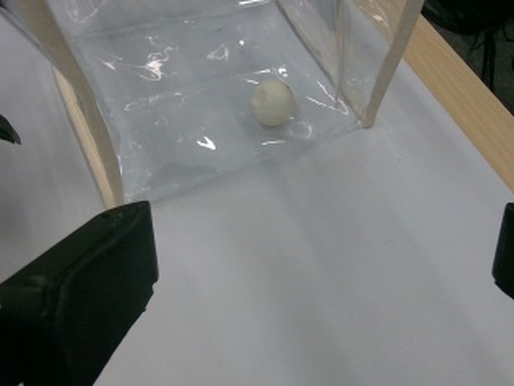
How wide is the cream-white ping-pong ball, so I know how far to open the claw in inches? Digits only. Answer: 1.6
how far away is the cream-white ping-pong ball from the camera in this shot
Use inches. Digits only. Answer: 13.3
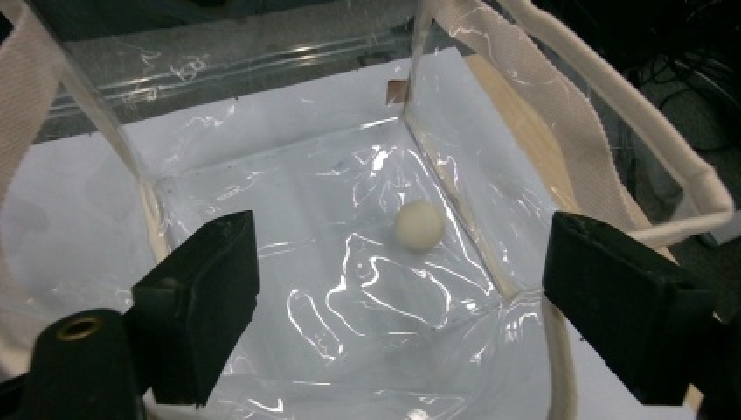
how far away is the cream-white ping-pong ball from the camera in this shot
Use inches. Digits only. Answer: 13.0
